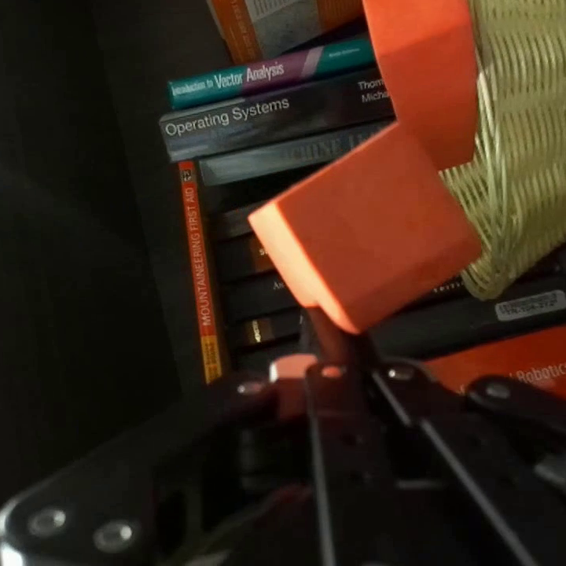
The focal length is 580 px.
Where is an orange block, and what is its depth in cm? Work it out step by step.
Location: (420, 28)
Edges: (387, 87), (477, 71)
Span in the image = √((477 - 387)² + (87 - 71)²) = 91 px
Actual span ≈ 3.8 cm
Depth = focal length × actual span / span in the image = 580 × 3.8 / 91 = 24.2 cm
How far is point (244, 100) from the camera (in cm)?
45.4
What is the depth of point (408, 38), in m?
0.227
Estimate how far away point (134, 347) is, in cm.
51.2
